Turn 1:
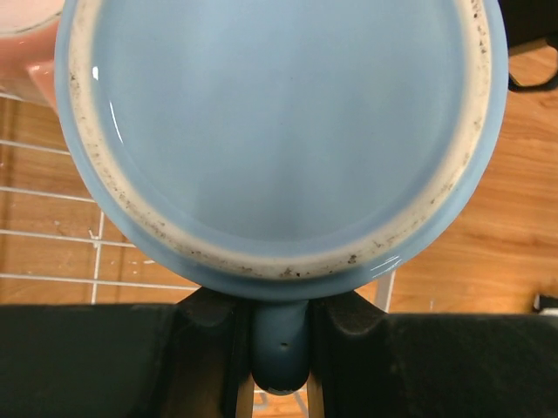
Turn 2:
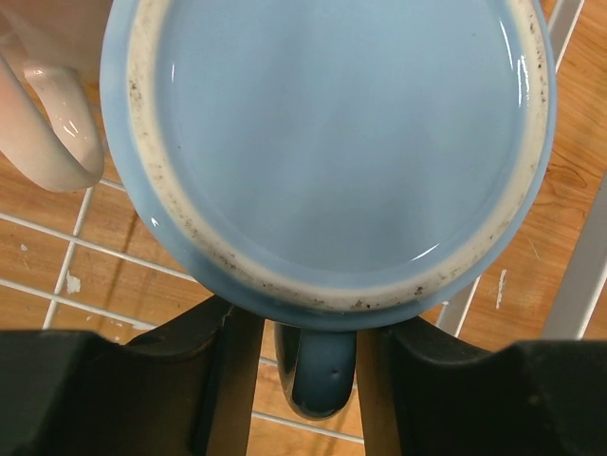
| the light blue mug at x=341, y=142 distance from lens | 3.1 in |
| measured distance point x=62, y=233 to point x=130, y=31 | 6.1 in |
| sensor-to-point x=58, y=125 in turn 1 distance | 9.4 in |
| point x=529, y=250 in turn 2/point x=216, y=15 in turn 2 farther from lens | point x=529, y=250 in turn 2 |
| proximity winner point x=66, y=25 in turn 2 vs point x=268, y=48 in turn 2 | point x=268, y=48 in turn 2 |
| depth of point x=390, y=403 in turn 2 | 2.8 in |
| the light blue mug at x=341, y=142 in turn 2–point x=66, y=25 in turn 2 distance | 3.4 in |
